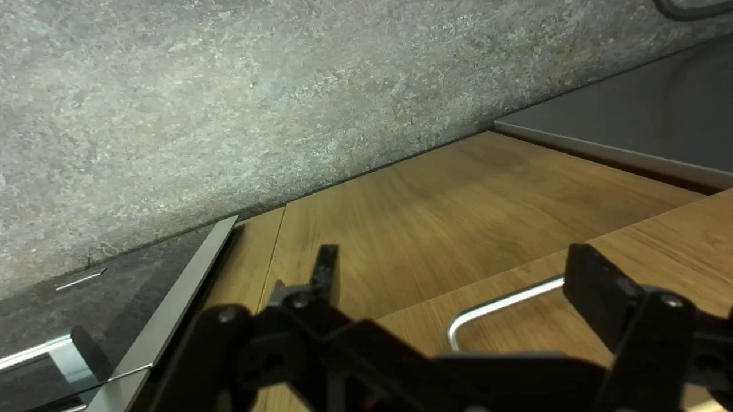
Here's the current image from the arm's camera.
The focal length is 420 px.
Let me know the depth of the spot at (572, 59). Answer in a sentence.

Measured from the camera, the spot at (572, 59) is 39.3 in away.

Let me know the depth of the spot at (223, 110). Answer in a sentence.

Measured from the camera, the spot at (223, 110) is 37.1 in away.

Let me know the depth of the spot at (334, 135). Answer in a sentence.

Measured from the camera, the spot at (334, 135) is 38.8 in away.

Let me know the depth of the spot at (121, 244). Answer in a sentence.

Measured from the camera, the spot at (121, 244) is 39.0 in away.

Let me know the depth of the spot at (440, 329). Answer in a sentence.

Measured from the camera, the spot at (440, 329) is 11.1 in away.

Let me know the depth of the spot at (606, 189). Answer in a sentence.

Measured from the camera, the spot at (606, 189) is 18.5 in away.

